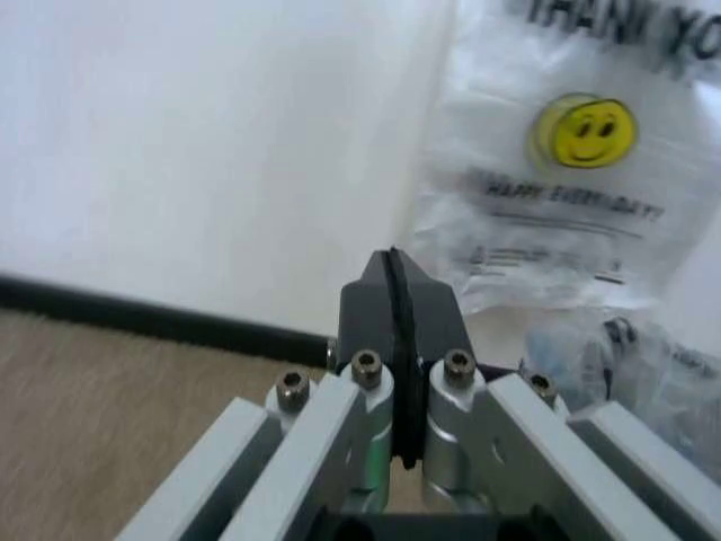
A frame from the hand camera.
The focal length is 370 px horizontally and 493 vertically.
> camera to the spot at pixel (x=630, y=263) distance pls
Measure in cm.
46cm
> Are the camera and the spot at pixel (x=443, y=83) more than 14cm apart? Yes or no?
Yes
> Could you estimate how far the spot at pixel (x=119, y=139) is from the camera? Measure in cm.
43cm
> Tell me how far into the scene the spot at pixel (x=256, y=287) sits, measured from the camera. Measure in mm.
529mm
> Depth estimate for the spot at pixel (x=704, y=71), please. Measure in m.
0.36m
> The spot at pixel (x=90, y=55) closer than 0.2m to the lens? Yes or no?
No
